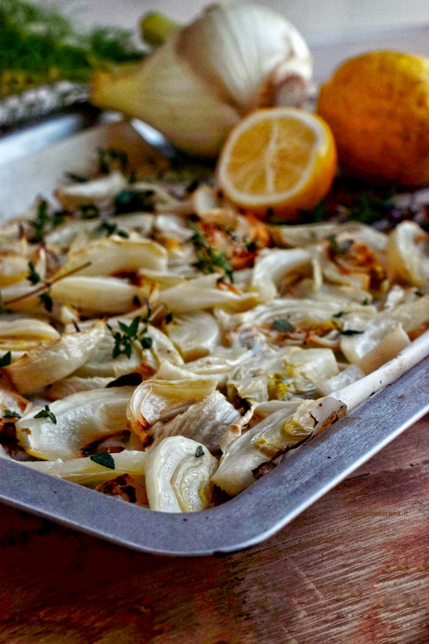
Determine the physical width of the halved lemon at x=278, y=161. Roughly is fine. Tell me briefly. Roughly 0.06 m.
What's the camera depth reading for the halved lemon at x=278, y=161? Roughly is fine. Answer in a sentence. The halved lemon at x=278, y=161 sits about 0.49 m away.
